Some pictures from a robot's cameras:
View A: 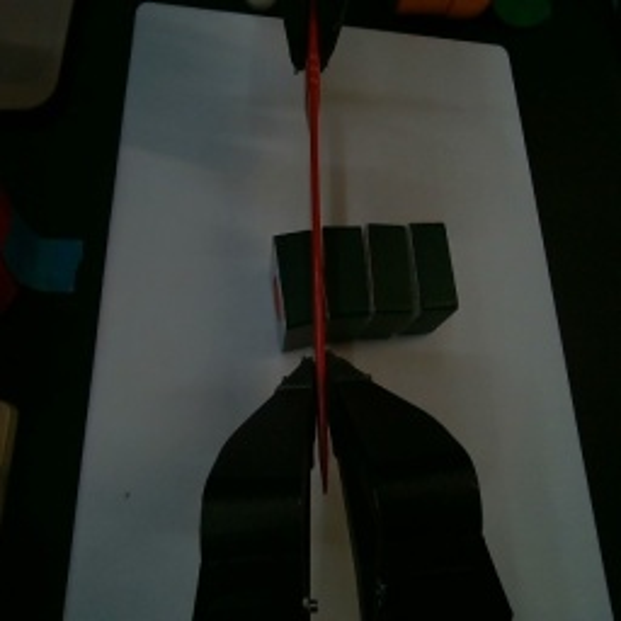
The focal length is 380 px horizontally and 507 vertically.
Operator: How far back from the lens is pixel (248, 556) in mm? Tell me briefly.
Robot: Its depth is about 70 millimeters.
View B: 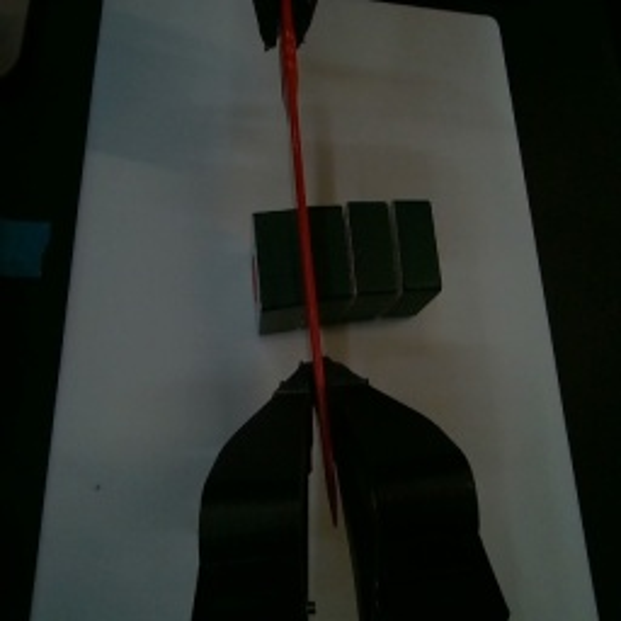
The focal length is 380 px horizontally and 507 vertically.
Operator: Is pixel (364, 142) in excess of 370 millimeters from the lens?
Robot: No.
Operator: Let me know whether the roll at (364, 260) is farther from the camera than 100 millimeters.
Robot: Yes.
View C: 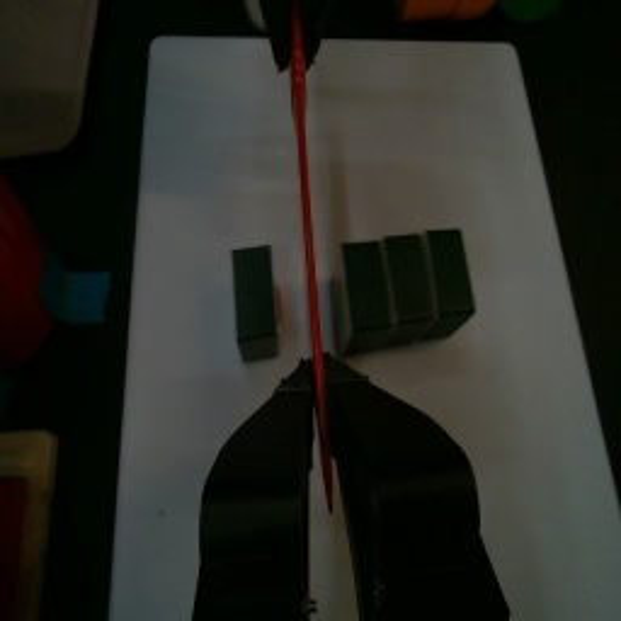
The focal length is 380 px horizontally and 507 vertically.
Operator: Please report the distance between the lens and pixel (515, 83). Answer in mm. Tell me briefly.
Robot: Approximately 262 millimeters.
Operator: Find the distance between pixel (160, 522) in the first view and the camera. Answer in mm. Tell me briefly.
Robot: Roughly 176 millimeters from the viewpoint.
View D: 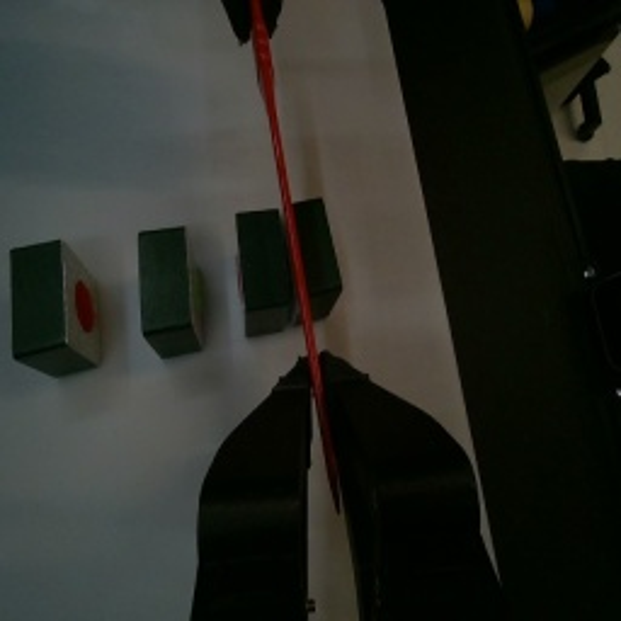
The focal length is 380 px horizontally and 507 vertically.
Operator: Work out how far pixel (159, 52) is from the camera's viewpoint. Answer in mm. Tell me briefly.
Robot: I'd estimate 219 millimeters.
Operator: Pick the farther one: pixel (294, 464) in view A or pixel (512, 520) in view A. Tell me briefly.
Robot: Pixel (512, 520) in view A is farther.
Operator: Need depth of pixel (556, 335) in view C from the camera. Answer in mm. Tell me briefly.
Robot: I'd say 220 millimeters.
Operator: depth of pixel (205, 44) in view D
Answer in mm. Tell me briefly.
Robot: The depth is 224 millimeters.
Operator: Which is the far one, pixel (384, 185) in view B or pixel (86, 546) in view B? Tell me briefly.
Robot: Pixel (384, 185) in view B is the farther one.
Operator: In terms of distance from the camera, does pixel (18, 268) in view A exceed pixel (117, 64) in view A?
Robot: No.
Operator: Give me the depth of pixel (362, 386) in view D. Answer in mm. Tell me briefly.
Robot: Its depth is about 110 millimeters.
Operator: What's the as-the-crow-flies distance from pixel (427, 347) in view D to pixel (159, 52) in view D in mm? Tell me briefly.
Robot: My estimate is 202 millimeters.
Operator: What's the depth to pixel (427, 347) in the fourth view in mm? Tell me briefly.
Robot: 202 millimeters or so.
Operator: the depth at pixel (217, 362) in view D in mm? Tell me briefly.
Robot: The depth is 186 millimeters.
